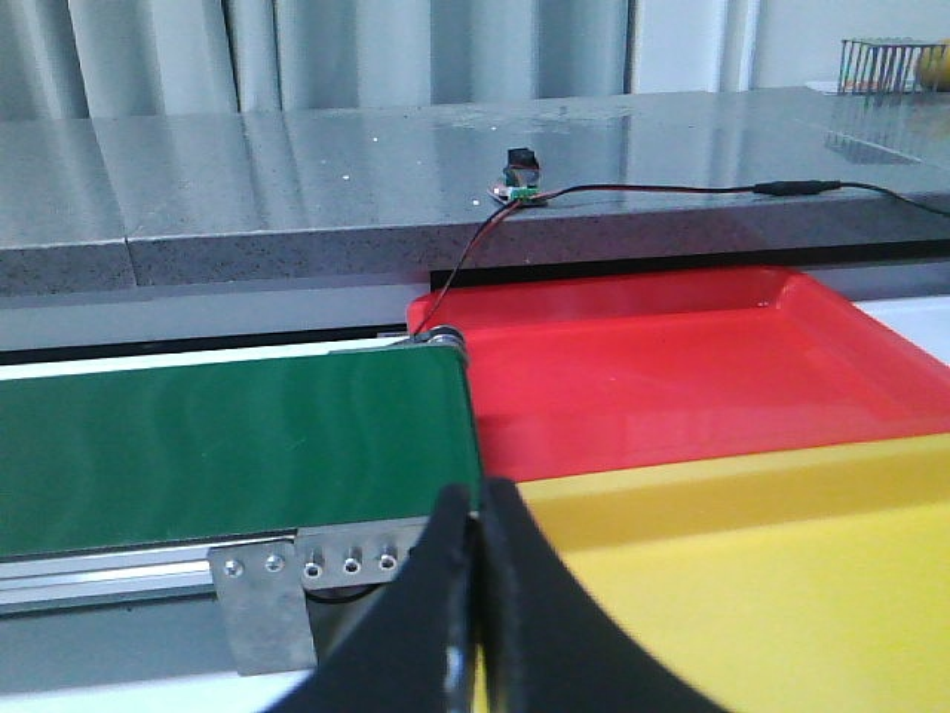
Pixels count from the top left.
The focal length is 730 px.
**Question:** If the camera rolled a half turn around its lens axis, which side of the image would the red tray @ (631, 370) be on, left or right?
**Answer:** left

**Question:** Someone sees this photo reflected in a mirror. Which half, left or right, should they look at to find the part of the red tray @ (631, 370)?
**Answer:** left

